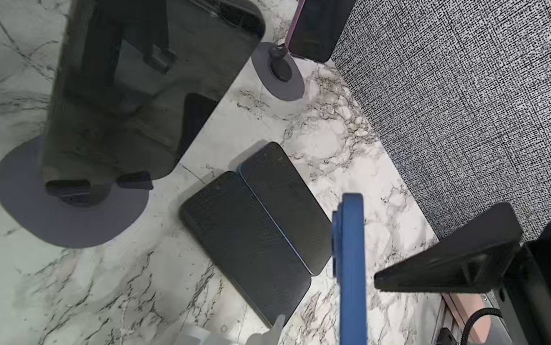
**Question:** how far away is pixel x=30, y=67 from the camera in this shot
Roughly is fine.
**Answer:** about 0.29 m

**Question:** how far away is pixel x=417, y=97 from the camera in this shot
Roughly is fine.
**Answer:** about 0.56 m

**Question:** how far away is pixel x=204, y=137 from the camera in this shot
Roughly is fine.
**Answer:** about 0.35 m

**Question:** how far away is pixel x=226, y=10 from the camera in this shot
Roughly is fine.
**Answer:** about 0.15 m

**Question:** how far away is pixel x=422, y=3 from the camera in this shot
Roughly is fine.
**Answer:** about 0.49 m

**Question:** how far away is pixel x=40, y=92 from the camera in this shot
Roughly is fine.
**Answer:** about 0.28 m

